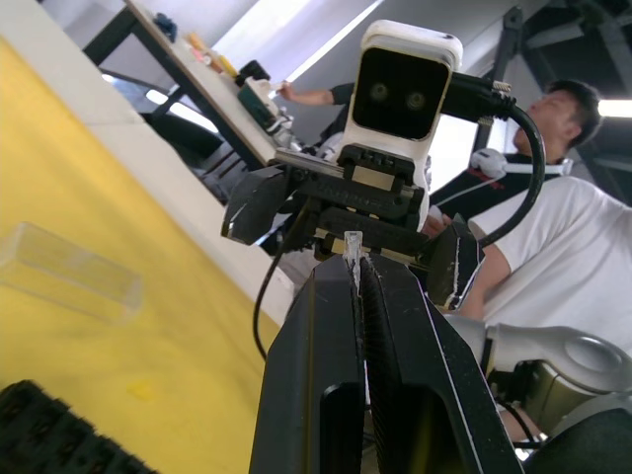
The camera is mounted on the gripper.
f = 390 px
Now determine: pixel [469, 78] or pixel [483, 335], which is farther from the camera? Pixel [483, 335].
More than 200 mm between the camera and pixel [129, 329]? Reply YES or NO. YES.
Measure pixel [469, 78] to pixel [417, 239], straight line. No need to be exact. 77 mm.
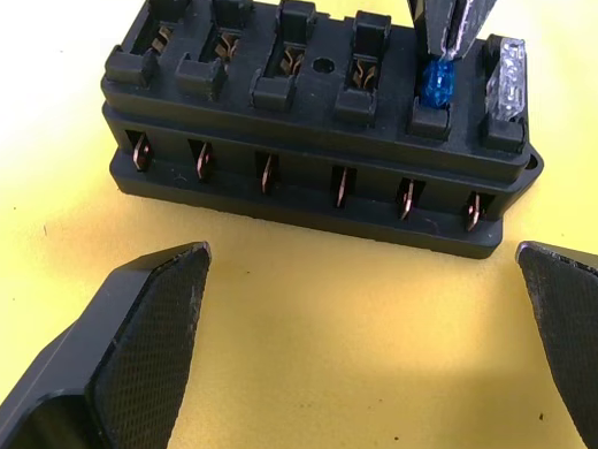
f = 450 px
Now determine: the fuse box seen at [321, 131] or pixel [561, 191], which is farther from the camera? Pixel [561, 191].
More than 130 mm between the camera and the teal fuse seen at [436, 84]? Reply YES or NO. NO.
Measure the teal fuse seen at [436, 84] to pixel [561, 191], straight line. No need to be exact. 55 mm.
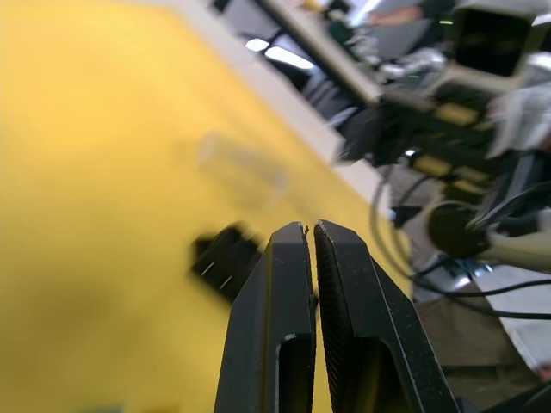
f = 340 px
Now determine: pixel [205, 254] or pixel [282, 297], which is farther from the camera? Pixel [205, 254].
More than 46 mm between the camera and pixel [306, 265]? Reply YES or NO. YES.
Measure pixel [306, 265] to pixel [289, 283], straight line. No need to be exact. 6 mm.
